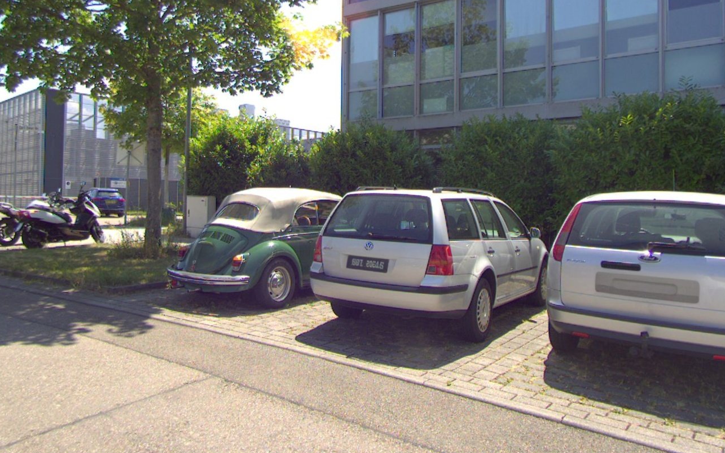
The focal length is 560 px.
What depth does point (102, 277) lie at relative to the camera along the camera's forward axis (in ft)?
23.8

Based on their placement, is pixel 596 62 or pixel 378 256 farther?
pixel 596 62

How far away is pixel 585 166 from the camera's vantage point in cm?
1031

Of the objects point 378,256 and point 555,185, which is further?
point 555,185

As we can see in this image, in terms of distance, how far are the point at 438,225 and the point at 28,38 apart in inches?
328

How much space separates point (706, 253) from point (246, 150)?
12.2 meters

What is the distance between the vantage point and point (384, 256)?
17.2 feet

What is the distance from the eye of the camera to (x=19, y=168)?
41.9m

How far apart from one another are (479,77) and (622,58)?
11.2 feet

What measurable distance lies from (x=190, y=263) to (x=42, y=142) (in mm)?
40517

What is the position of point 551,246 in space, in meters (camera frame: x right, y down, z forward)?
(1.61, 0.15, 5.03)

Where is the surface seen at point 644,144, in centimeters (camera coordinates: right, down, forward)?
(464, -132, 975)

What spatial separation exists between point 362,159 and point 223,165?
13.7 ft

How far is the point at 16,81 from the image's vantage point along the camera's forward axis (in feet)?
35.6

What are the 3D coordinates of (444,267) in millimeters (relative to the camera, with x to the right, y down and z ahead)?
(728, 347, 5212)

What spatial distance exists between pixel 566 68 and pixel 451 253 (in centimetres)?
1082

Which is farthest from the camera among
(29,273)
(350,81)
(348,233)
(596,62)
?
(350,81)

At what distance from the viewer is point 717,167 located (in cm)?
949

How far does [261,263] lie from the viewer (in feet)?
22.1

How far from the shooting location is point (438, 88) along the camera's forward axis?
1603cm

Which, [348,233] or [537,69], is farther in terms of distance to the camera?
[537,69]

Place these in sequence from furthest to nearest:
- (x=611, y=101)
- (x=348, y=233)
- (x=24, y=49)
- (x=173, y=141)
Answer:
1. (x=173, y=141)
2. (x=611, y=101)
3. (x=24, y=49)
4. (x=348, y=233)

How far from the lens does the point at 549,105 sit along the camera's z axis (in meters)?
14.3
